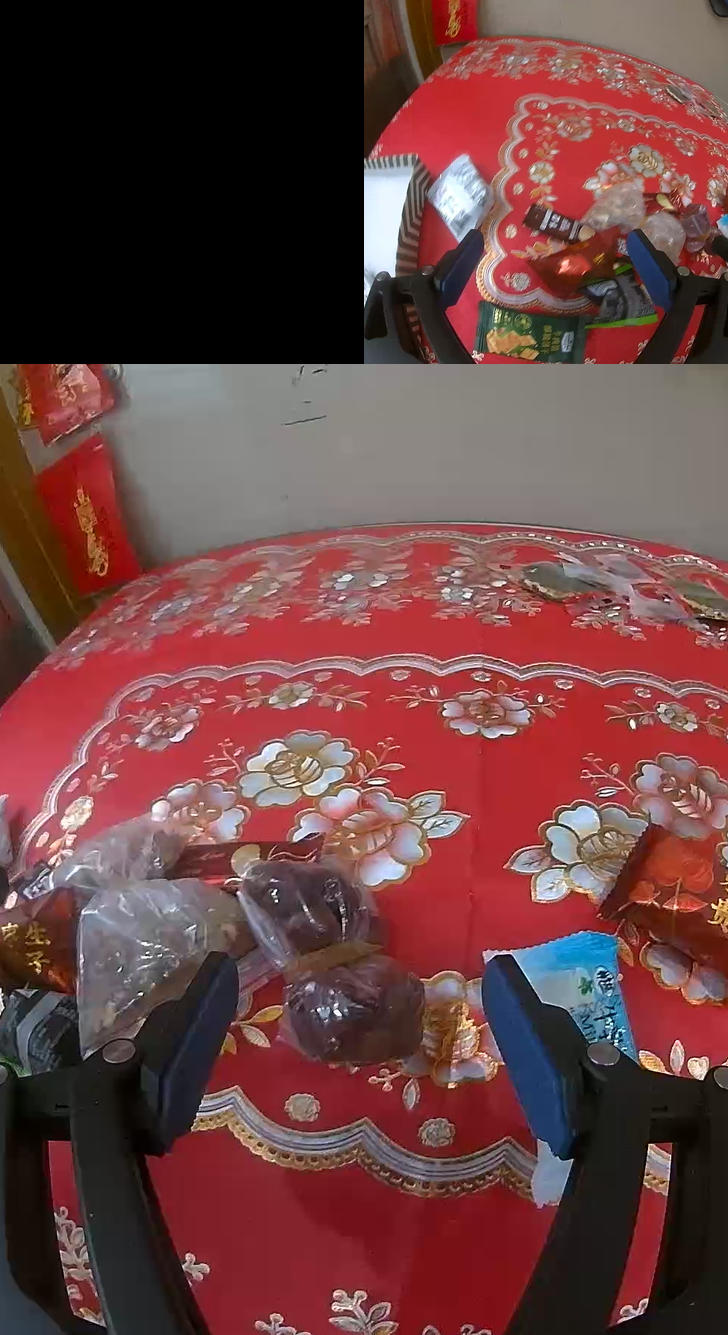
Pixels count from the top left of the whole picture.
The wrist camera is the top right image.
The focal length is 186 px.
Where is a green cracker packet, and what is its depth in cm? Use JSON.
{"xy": [527, 331], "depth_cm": 11.2}
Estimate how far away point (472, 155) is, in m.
0.200
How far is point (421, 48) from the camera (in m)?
0.359
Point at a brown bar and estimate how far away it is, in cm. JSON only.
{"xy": [554, 223], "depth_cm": 16.3}
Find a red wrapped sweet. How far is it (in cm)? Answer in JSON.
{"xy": [573, 267], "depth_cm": 11.9}
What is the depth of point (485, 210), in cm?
15.8
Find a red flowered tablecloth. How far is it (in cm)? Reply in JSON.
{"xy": [460, 115], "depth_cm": 22.9}
